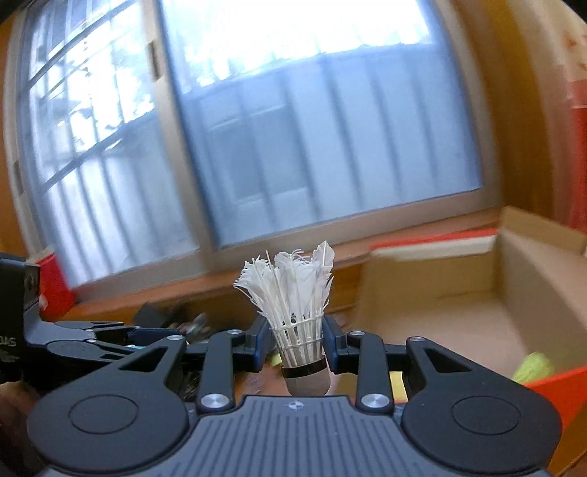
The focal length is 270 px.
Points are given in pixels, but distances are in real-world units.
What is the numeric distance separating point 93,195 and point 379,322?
0.893 meters

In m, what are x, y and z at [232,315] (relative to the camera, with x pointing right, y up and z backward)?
(-0.124, -0.116, -0.515)

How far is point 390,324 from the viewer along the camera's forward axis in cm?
42.5

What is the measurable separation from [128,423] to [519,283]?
44.3 centimetres

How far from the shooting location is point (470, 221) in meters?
0.499

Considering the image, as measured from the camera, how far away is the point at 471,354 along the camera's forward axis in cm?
30.7

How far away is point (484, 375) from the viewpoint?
57 millimetres

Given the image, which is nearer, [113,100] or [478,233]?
[478,233]

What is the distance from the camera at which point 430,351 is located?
7.8cm

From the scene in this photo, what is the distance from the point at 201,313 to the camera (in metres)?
0.516

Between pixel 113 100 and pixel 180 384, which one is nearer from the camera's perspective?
pixel 180 384

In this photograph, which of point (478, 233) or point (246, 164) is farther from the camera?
point (246, 164)

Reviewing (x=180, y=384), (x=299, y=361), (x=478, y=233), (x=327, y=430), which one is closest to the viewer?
(x=327, y=430)

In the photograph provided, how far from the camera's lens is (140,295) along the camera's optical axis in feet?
1.940

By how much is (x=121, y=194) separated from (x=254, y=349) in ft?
2.672

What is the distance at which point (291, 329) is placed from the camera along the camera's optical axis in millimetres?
122

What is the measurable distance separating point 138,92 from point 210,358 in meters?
0.792

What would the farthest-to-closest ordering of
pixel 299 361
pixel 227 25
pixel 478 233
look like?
pixel 227 25 > pixel 478 233 > pixel 299 361

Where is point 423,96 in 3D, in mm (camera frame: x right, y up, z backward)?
(290, 362, -496)

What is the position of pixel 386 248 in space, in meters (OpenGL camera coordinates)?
(0.151, 0.013, -0.441)

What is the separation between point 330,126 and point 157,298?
529 mm

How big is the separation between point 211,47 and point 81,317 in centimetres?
75.4

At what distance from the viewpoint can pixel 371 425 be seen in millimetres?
48
